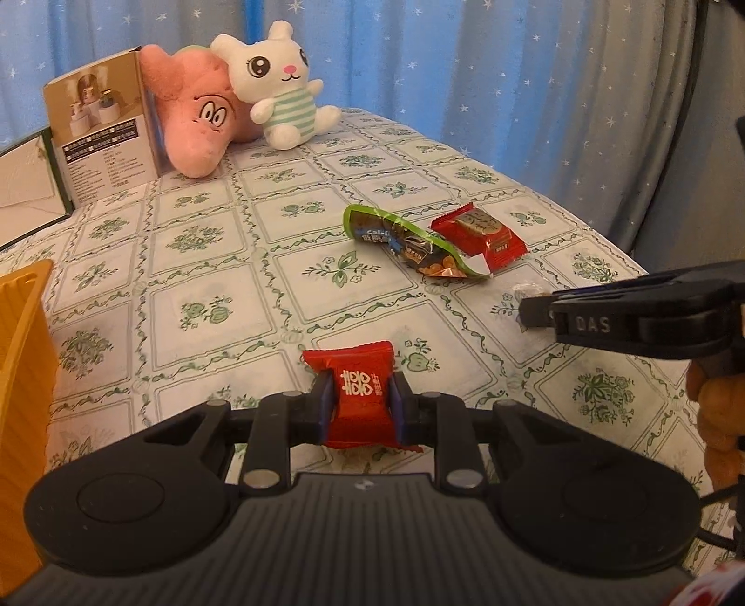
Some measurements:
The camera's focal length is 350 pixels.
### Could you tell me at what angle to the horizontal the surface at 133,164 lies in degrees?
87

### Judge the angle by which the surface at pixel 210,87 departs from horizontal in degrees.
72

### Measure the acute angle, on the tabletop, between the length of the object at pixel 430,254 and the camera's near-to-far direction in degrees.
61

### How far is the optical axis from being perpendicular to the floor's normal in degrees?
46

